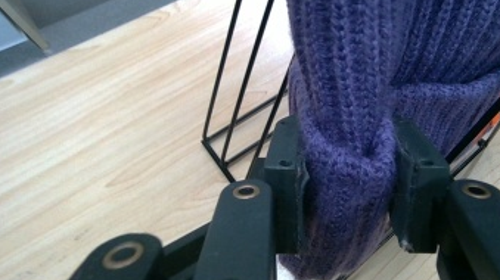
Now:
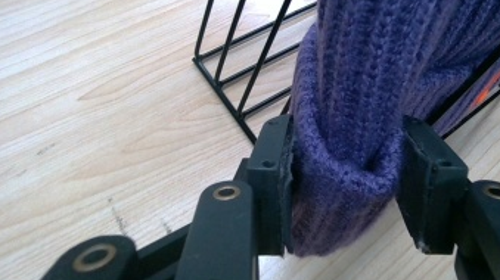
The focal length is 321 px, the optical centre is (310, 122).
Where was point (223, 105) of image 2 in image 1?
[229, 183]
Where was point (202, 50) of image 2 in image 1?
[210, 132]
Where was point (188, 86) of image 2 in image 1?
[198, 166]
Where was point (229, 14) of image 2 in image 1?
[234, 92]
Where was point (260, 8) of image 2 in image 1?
[258, 85]
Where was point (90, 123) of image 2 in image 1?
[117, 207]
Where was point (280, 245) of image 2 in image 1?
on the gripper
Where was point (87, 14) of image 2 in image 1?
[111, 103]
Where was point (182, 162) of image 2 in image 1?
hidden
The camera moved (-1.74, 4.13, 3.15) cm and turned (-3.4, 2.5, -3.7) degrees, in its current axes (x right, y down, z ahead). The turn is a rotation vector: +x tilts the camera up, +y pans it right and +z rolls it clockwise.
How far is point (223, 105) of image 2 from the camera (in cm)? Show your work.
Match in image 1: (229, 183)
Lens distortion: small
Without the rotation = (229, 183) rotated by (3.4, -2.5, 3.7) degrees = (212, 158)
Disparity in y = 158 - 105 = 53 px
Pixels from centre = 158 - 122 = 36 px
Depth = (focal length * move down - pixels from centre * move ahead) / disparity = (321 * 4.13 - 36 * 3.15) / 53 = (1325.73 - 113.4) / 53 = 1212.33 / 53 = 22.9 cm
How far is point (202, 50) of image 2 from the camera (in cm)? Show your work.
Match in image 1: (210, 132)
Lens distortion: small
Without the rotation = (210, 132) rotated by (3.4, -2.5, 3.7) degrees = (195, 106)
Disparity in y = 106 - 50 = 56 px
Pixels from centre = 106 - 122 = -16 px
Depth = (focal length * move down - pixels from centre * move ahead) / disparity = (321 * 4.13 - (-16) * 3.15) / 56 = (1325.73 - (-50.4)) / 56 = 1376.13 / 56 = 24.6 cm
